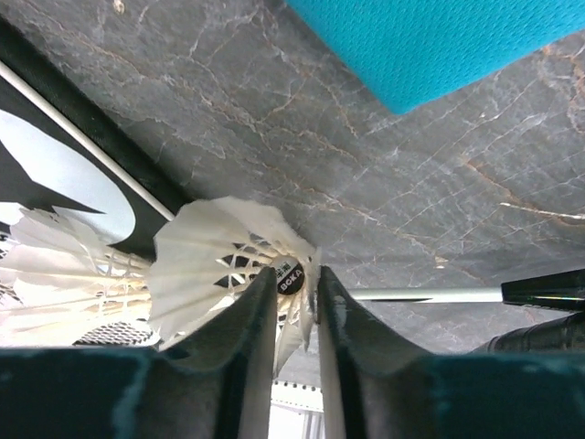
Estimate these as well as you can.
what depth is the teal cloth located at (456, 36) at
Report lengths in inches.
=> 3.3 in
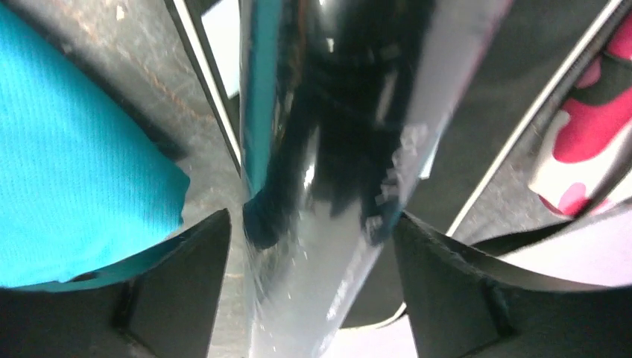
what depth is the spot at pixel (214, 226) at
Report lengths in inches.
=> 4.8 in
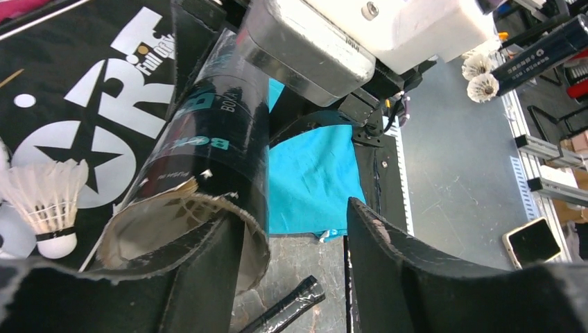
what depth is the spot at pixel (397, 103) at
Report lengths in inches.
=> 22.6 in
